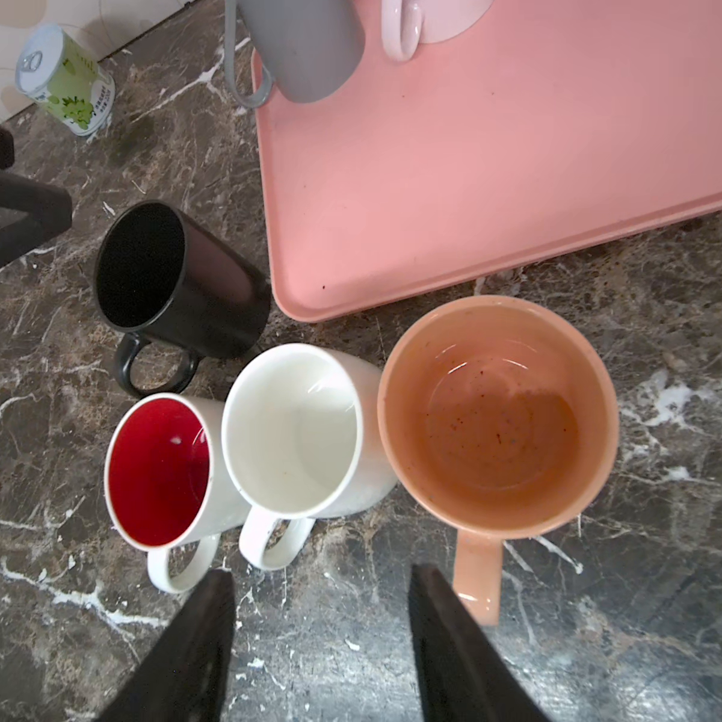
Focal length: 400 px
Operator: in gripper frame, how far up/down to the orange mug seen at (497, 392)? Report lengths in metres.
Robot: Go 0.037 metres down.
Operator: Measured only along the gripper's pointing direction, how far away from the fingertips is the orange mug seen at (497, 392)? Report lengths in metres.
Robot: Close to 0.140 metres.
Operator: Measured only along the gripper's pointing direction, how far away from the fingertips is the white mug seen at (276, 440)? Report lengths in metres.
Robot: Close to 0.152 metres.
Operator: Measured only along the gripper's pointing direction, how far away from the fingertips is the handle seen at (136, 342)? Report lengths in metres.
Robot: Close to 0.182 metres.
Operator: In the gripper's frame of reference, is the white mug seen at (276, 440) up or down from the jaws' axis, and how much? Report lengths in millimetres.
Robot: The gripper should go 77 millimetres down.
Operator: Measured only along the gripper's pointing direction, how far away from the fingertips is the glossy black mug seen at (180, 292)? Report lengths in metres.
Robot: Close to 0.167 metres.
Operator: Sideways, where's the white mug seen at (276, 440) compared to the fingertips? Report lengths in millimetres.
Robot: Around 27 millimetres to the left.
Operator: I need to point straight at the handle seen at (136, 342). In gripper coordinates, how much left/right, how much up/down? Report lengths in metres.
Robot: You'd move 0.120 metres to the left and 0.024 metres down.
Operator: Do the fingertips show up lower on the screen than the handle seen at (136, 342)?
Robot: Yes.
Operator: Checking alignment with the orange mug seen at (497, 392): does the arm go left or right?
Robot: I'm going with right.
